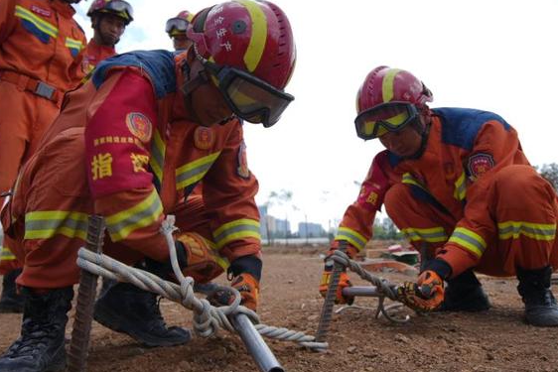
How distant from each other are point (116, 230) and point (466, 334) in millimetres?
1767

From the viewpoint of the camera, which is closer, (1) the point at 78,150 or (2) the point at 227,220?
(1) the point at 78,150

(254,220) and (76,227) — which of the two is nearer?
(76,227)

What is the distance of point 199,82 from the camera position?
2091 mm

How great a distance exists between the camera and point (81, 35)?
4237 mm

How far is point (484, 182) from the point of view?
9.23ft

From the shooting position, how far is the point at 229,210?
255 centimetres

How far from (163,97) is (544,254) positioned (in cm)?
219

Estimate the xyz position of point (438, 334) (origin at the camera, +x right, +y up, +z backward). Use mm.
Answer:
(795, -738, -2523)

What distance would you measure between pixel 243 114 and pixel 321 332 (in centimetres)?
106

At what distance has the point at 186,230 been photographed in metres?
2.72

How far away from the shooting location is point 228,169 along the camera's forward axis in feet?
8.48

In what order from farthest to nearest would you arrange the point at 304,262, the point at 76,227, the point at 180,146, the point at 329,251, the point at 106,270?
the point at 304,262
the point at 329,251
the point at 180,146
the point at 76,227
the point at 106,270

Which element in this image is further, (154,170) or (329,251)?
(329,251)

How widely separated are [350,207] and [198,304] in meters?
1.82

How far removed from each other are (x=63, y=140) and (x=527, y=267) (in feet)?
8.06

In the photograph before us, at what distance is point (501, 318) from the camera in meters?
2.95

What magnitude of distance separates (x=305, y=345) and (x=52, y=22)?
331 centimetres

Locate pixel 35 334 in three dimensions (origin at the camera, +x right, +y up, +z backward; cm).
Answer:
(-92, -56, -196)

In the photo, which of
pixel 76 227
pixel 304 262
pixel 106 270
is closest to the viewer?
pixel 106 270

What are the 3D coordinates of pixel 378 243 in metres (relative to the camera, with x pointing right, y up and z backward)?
(3.02, -1.72, -15.14)

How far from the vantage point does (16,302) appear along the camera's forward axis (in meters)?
3.94

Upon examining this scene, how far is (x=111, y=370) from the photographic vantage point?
1.98m
